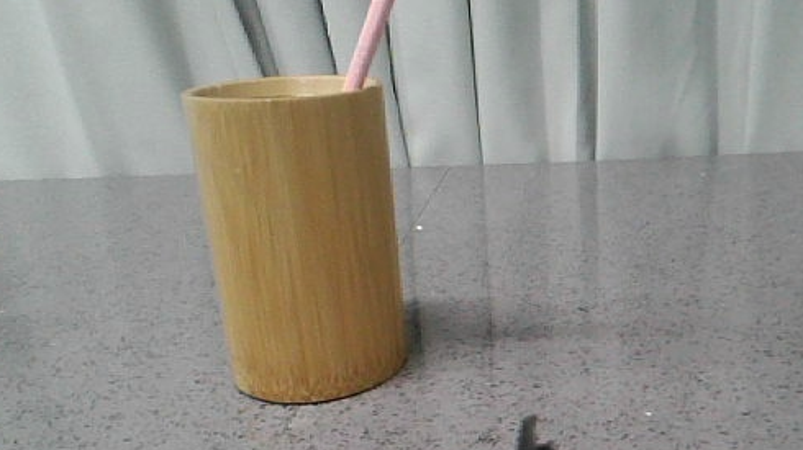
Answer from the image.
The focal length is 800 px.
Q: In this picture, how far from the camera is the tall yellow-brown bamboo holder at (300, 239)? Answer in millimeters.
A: About 322 mm.
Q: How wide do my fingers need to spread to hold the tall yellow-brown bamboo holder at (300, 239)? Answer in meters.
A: About 0.075 m.
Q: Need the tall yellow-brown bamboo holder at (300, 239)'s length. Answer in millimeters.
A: About 149 mm.
